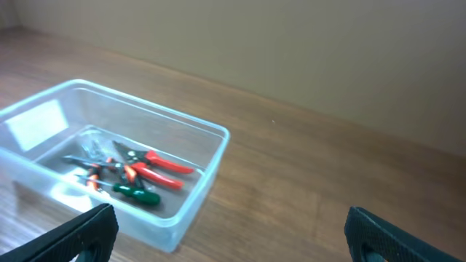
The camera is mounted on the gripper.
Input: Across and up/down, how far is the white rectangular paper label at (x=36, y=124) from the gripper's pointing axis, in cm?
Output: Left 31.8 centimetres / down 7.9 centimetres
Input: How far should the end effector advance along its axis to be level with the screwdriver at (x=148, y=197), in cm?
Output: Roughly 20.4 centimetres
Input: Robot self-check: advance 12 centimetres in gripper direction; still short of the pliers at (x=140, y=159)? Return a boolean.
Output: True
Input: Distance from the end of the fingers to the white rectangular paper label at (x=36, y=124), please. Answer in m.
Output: Roughly 0.428 metres
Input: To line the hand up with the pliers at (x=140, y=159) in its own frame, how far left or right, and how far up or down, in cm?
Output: Left 16.2 centimetres / down 14.7 centimetres
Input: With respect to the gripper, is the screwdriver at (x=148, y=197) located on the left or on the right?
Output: Left
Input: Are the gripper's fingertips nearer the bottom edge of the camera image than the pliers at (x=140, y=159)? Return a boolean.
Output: True
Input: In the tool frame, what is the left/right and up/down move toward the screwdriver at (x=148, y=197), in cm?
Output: Left 12.4 centimetres / down 16.5 centimetres
